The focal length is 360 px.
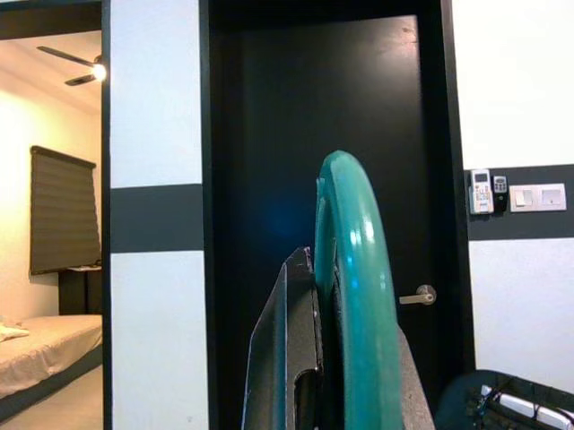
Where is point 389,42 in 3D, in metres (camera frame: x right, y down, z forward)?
(0.348, -0.569, 1.223)

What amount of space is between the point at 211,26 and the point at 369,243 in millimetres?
1329

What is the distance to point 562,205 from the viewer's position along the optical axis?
1066 millimetres

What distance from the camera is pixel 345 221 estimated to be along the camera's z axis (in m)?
0.065

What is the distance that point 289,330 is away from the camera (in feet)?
0.233

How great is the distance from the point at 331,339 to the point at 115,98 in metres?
1.344

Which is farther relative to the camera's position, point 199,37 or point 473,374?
point 199,37

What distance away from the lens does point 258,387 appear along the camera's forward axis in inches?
2.53

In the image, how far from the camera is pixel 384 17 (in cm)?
122.8

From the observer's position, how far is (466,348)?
3.467ft

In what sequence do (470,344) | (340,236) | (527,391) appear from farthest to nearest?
1. (470,344)
2. (527,391)
3. (340,236)

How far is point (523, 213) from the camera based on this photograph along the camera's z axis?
107.7 centimetres

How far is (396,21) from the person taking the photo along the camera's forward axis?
1224 mm

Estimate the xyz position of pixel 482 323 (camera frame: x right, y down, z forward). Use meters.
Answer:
(0.584, 0.345, 1.075)

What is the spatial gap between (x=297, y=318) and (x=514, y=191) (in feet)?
4.001

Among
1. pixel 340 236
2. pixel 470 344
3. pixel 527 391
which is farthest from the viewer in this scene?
pixel 470 344

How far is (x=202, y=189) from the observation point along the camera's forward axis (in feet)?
3.808

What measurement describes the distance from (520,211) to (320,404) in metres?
1.230

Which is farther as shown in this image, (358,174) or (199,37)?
(199,37)

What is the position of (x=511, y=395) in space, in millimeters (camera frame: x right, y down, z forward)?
(499, 416, 798)

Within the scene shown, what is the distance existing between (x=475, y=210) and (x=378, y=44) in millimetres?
639

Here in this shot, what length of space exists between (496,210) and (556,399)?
1.684 ft

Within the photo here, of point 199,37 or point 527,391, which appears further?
point 199,37
